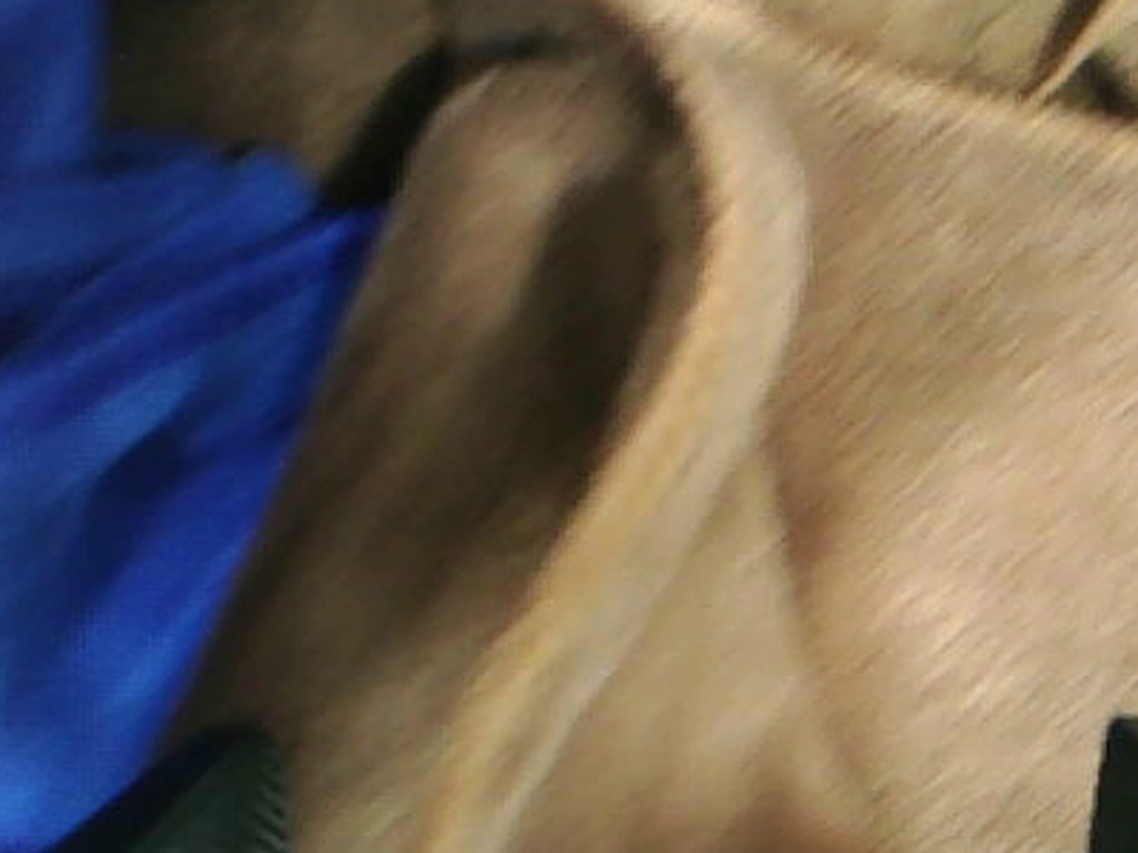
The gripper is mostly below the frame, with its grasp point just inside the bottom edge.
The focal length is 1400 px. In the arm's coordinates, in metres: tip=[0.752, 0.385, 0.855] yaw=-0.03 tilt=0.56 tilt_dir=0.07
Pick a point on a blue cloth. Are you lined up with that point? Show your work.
Blue cloth: pixel (52, 329)
Going straight down, the gripper lands at: (619, 766)
Gap right in the picture ≈ -0.040 m
Gap up in the picture ≈ 0.041 m
Picture right, in the arm's axes = (cos(yaw), sin(yaw)) = (cos(-0.03), sin(-0.03)) = (1.000, -0.030)
Picture up, in the arm's axes = (-sin(yaw), cos(yaw)) = (0.030, 1.000)
Move = gap right × picture right + gap up × picture up = -0.040 × (1.000, -0.030) + 0.041 × (0.030, 1.000) = (-0.039, 0.042) m
Target = tip + move = (0.752, 0.385) + (-0.039, 0.042) = (0.713, 0.427) m
Distance to move = √((-0.039)² + 0.042²) = 0.057 m
Lined up (within 0.02 m)? 0.057 ≥ 0.02, so no
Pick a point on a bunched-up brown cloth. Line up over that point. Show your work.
Bunched-up brown cloth: pixel (825, 415)
Going straight down, the gripper lands at: (619, 766)
Gap right in the picture ≈ 0.060 m
Gap up in the picture ≈ 0.014 m
Picture right, in the arm's axes = (cos(yaw), sin(yaw)) = (cos(-0.03), sin(-0.03)) = (1.000, -0.030)
Picture up, in the arm's axes = (-sin(yaw), cos(yaw)) = (0.030, 1.000)
Move = gap right × picture right + gap up × picture up = 0.060 × (1.000, -0.030) + 0.014 × (0.030, 1.000) = (0.060, 0.012) m
Target = tip + move = (0.752, 0.385) + (0.060, 0.012) = (0.812, 0.397) m
Distance to move = √(0.060² + 0.012²) = 0.061 m
Lined up to begin with (within 0.02 m)? 0.061 ≥ 0.02, so no
